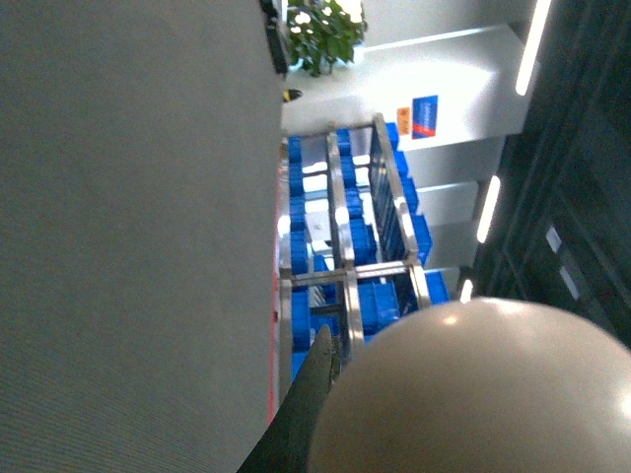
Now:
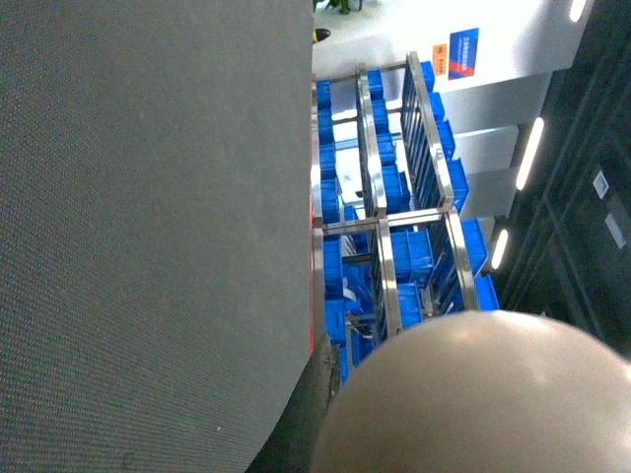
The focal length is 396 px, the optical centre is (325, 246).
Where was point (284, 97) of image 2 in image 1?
[252, 172]
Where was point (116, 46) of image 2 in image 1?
[102, 173]
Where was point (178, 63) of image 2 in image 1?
[154, 171]
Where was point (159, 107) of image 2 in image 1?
[135, 216]
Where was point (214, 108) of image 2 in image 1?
[185, 202]
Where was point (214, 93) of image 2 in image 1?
[185, 188]
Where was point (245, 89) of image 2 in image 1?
[215, 175]
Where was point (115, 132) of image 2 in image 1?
[96, 247]
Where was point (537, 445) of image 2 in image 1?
out of view
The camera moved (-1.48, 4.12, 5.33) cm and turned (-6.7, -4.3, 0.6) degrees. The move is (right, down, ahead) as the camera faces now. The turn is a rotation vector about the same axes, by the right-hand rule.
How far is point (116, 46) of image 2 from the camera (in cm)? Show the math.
In image 1: (102, 173)
Lens distortion: small
Corrected for the turn = (102, 173) rotated by (6.7, 4.3, -0.6) degrees = (133, 130)
Shift in y = 130 − 46 = 84 px
Pixels from centre = 130 − 246 = -116 px
Depth = (focal length × move down − pixels from centre × move ahead) / shift = (396 × 4.12 − (-116) × 5.33) / 84 = (1631.52 − (-618.28)) / 84 = 2249.8 / 84 = 26.8 cm
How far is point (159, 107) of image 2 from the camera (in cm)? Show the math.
In image 1: (135, 216)
Lens distortion: small
Corrected for the turn = (135, 216) rotated by (6.7, 4.3, -0.6) degrees = (167, 172)
Shift in y = 172 − 107 = 65 px
Pixels from centre = 172 − 246 = -74 px
Depth = (focal length × move down − pixels from centre × move ahead) / shift = (396 × 4.12 − (-74) × 5.33) / 65 = (1631.52 − (-394.42)) / 65 = 2025.94 / 65 = 31.2 cm
